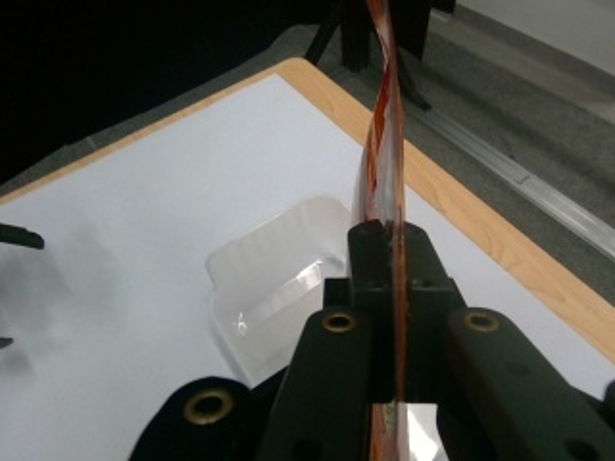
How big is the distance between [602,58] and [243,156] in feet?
4.901

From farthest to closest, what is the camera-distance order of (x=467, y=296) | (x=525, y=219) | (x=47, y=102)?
(x=525, y=219) → (x=47, y=102) → (x=467, y=296)

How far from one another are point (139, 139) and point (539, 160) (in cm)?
121.8

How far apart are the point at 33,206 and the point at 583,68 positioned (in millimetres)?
1718

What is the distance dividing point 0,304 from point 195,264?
19.8 centimetres

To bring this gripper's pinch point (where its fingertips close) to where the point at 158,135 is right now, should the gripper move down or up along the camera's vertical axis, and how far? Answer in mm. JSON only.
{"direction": "up", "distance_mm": 132}

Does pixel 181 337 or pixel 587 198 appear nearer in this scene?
pixel 181 337

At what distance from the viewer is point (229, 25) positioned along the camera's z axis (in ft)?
4.352

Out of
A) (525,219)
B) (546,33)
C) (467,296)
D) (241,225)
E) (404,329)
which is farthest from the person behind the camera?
(546,33)

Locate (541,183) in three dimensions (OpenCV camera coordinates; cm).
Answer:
(73.4, -14.8, 124.5)

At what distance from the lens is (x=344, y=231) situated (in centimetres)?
39.2

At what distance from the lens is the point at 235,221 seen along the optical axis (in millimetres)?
479

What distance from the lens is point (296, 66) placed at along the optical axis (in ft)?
2.144

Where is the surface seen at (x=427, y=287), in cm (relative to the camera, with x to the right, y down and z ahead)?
(2.3, 1.1, 7.7)

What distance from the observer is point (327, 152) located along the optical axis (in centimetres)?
52.2

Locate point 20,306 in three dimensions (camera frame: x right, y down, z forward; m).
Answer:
(-0.290, 0.077, 0.452)

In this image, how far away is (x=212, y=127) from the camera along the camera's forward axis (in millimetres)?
569

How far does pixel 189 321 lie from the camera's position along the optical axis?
0.419 metres

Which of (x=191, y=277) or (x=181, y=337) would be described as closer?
(x=181, y=337)

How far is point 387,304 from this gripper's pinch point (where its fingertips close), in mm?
35

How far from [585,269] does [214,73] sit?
4.179 ft

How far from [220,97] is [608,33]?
1.425 metres

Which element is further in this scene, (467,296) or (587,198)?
(587,198)

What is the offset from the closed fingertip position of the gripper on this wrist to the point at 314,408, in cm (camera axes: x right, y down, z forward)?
(-1.9, 1.6, -5.8)

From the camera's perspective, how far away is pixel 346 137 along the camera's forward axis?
21.01 inches

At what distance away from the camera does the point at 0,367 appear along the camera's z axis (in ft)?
1.369

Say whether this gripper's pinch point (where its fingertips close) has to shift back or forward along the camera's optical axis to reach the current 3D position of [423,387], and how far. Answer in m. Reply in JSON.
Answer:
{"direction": "back", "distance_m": 0.035}
